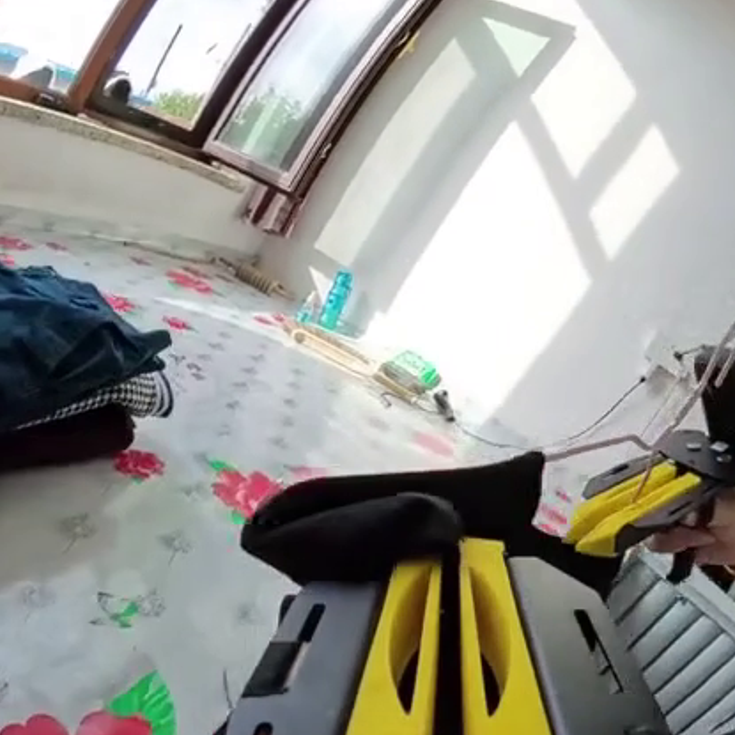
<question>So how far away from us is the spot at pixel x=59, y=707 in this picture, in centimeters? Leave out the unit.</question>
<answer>30.4</answer>
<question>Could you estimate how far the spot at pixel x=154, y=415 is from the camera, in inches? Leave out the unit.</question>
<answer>29.2</answer>
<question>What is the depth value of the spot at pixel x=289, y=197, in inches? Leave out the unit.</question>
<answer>74.9</answer>
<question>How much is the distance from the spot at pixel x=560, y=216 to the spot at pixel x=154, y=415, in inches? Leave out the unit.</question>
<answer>62.3</answer>
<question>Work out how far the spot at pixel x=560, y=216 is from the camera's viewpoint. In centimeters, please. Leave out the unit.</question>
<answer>178.4</answer>
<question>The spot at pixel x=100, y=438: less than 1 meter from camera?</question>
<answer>yes</answer>
